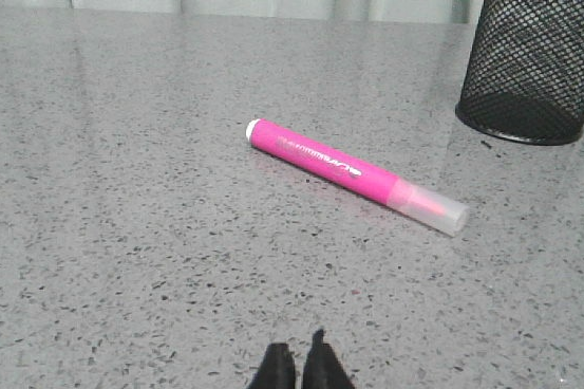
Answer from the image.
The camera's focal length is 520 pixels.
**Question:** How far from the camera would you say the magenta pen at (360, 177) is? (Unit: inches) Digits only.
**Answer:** 10.2

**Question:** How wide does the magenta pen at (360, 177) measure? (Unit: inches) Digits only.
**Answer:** 0.6

